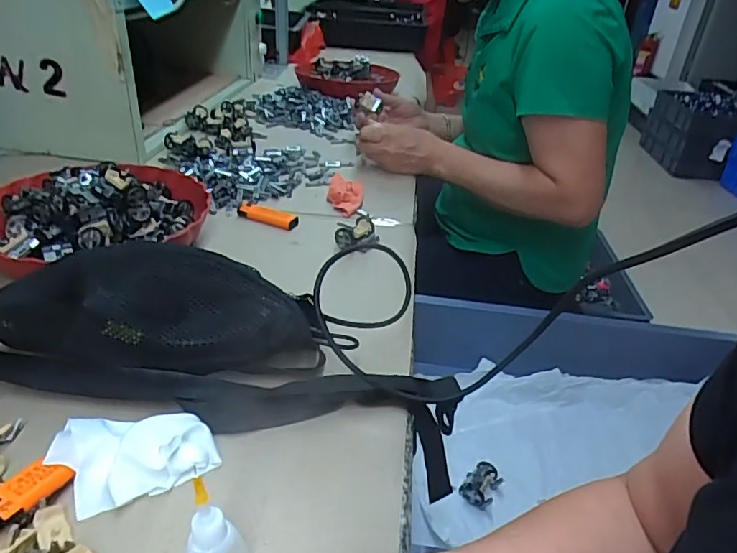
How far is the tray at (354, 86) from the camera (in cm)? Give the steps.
Edge pixels: (295, 75), (399, 78)
True size ~ 23.7 cm
Apparent size = sqrt((399 - 295)**2 + (78 - 75)**2) = 104 px
Focal length ~ 540 px
Distance = focal length * true size / apparent size = 540 * 23.7 / 104 = 123.1 cm
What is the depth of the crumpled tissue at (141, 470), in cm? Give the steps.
Edge pixels: (46, 464), (193, 414)
True size ~ 10.8 cm
Apparent size = sqrt((193 - 46)**2 + (464 - 414)**2) = 155 px
Distance = focal length * true size / apparent size = 540 * 10.8 / 155 = 37.6 cm
